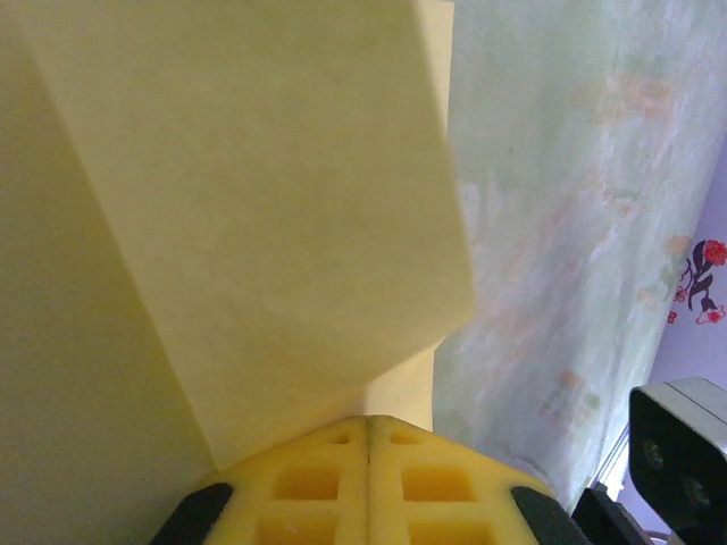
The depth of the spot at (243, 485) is 6cm.
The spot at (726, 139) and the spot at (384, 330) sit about 56cm from each other.
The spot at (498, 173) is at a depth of 11cm.
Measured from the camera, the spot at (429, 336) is 11cm away.
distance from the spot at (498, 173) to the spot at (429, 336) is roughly 4cm
